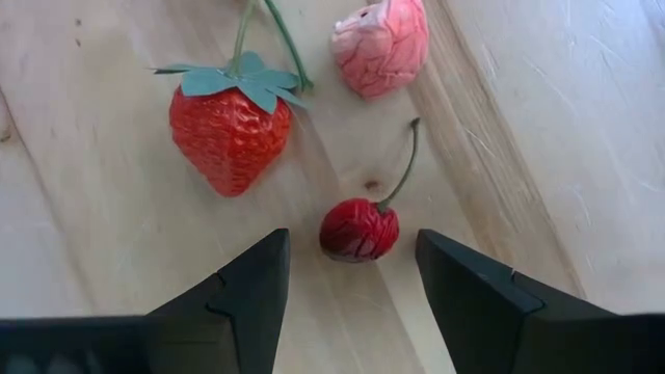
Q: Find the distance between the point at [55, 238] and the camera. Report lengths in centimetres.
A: about 11.1 centimetres
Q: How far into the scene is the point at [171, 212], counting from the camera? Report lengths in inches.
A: about 4.4 inches
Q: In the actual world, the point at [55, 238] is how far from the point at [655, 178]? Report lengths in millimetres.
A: about 199 millimetres
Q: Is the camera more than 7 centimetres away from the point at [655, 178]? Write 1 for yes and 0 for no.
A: 1
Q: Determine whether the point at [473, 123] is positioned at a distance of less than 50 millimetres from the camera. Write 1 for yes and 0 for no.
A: 0
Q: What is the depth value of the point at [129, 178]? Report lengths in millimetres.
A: about 110 millimetres
